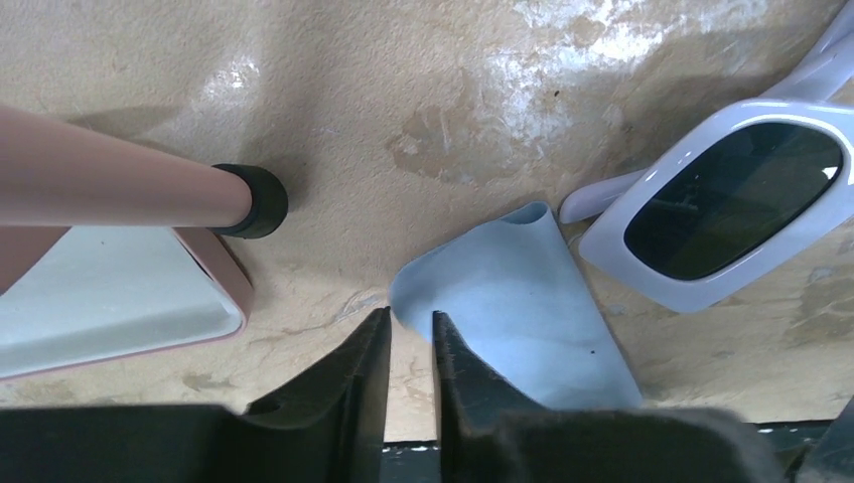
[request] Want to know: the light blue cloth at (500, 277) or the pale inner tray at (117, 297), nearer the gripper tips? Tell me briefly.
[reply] Pretty sure it's the light blue cloth.
